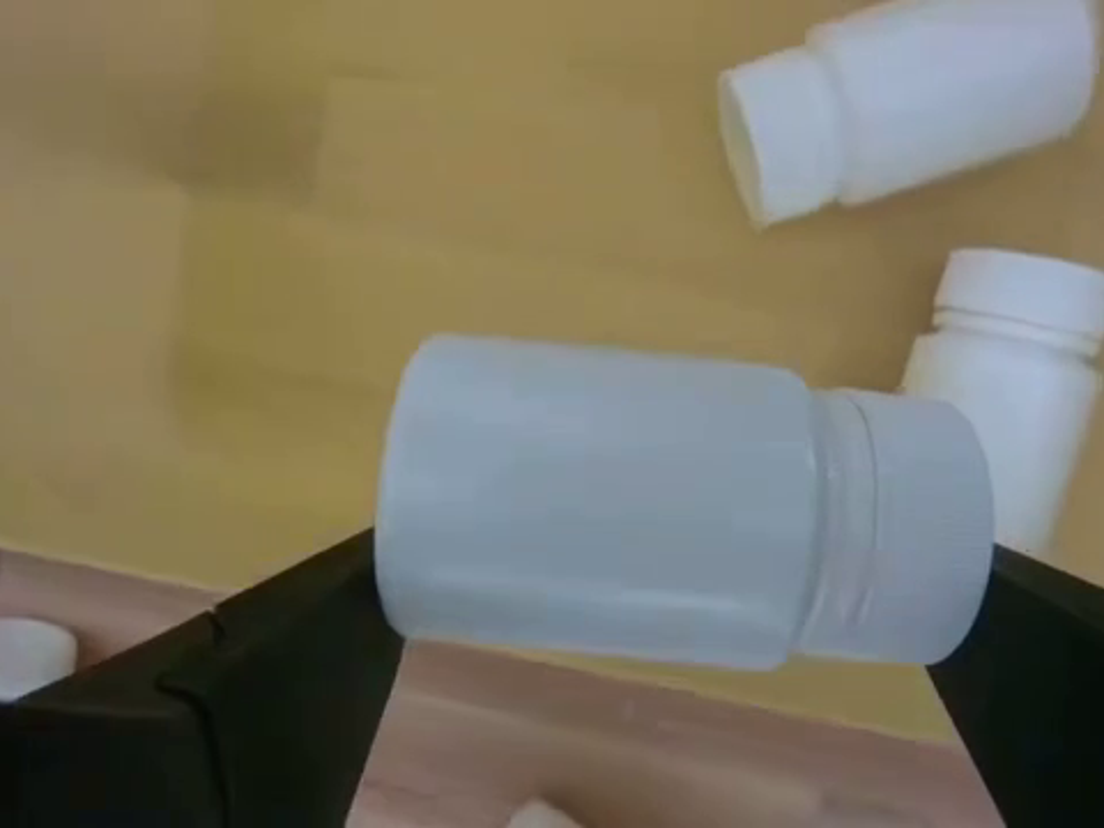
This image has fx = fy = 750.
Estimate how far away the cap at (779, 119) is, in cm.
15.8
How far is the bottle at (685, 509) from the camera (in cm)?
8.5
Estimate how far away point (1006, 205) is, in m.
0.189
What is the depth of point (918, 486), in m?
0.085
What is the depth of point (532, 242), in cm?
20.2
